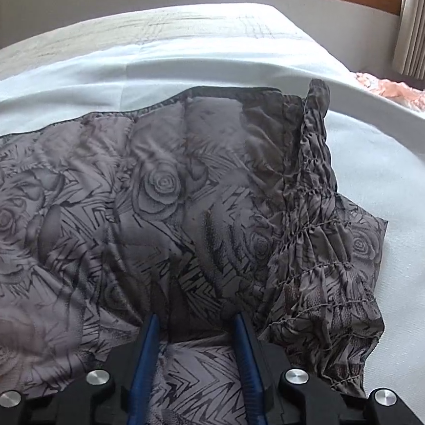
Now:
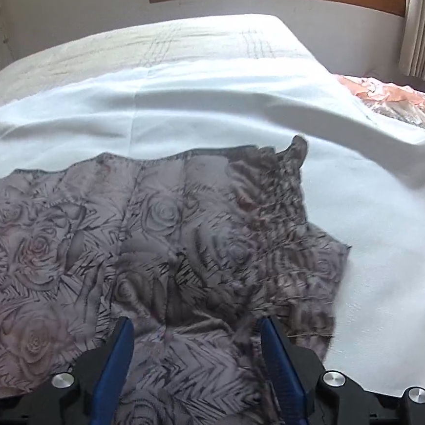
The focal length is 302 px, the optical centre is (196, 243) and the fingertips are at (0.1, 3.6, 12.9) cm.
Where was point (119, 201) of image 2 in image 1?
[105, 166]
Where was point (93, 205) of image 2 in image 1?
[74, 173]
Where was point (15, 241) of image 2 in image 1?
out of view
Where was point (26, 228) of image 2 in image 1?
out of view
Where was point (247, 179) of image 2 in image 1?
[268, 135]
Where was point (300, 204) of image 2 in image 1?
[326, 170]
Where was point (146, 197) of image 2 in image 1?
[138, 162]
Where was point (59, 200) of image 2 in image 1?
[33, 164]
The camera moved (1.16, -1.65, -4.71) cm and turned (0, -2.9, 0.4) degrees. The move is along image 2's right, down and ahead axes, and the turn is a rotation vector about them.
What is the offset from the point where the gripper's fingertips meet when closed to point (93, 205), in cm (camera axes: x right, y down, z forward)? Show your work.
Match in image 1: (74, 173)
Lens distortion: too large to triangulate
Depth by eye ≈ 20.0 cm
Right of the camera ≈ -7.2 cm
Down from the camera ≈ -2.7 cm
Offset = (right, down, depth) - fingertips = (-7.2, -2.7, 20.0) - (0.1, 3.6, 12.9) = (-7.3, -6.3, 7.1) cm
Is that point where the fingertips would close? no
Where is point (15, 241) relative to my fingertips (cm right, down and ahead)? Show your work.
Match in image 1: out of view, so can't triangulate
Depth by eye ≈ 18.1 cm
Right of the camera ≈ -12.5 cm
Down from the camera ≈ -0.1 cm
Offset = (right, down, depth) - fingertips = (-12.5, -0.1, 18.1) - (0.1, 3.6, 12.9) = (-12.6, -3.7, 5.2) cm
Is that point where the fingertips would close? no
